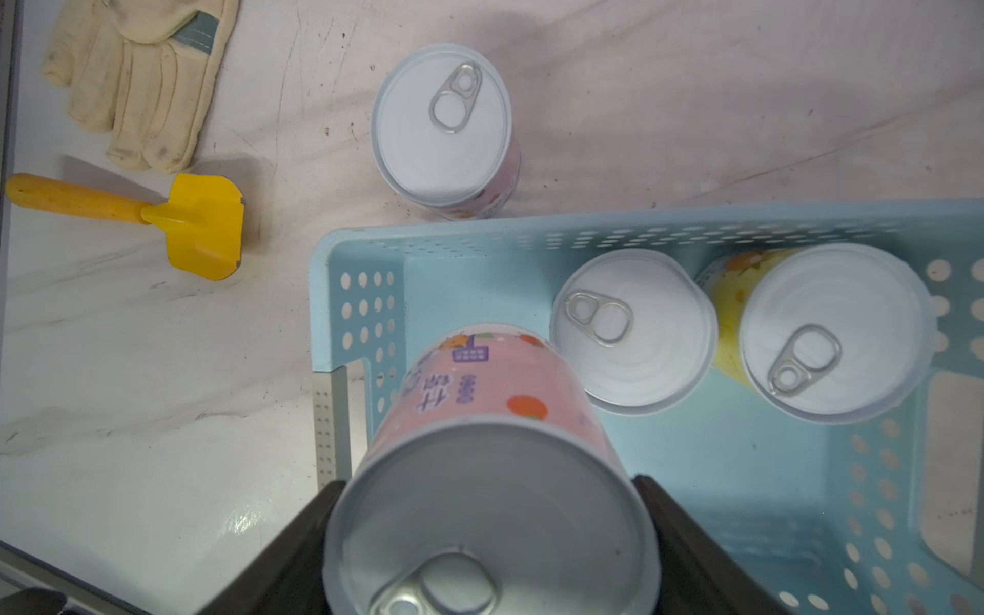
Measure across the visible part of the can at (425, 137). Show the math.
Real size ~ 7.4 cm
Edges: (373, 148), (512, 121)
Size in the image = sqrt((512 - 373)**2 + (148 - 121)**2) = 142 px
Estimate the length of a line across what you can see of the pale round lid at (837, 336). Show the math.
Real size ~ 7.5 cm
Edges: (837, 244), (837, 422)
Size in the image = 422 - 244 = 178 px
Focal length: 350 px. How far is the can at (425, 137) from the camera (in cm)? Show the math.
Depth = focal length * real size / size in the image = 350 * 7.4 / 142 = 18.2 cm
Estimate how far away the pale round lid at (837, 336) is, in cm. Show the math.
Depth = focal length * real size / size in the image = 350 * 7.5 / 178 = 14.7 cm
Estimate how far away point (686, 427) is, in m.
0.22
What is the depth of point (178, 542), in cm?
30.3
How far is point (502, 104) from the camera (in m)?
0.17
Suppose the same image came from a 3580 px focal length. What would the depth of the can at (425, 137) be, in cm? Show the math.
Depth = focal length * real size / size in the image = 3580 * 7.4 / 142 = 186.6 cm
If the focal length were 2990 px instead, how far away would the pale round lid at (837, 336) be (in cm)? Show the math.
Depth = focal length * real size / size in the image = 2990 * 7.5 / 178 = 126.0 cm
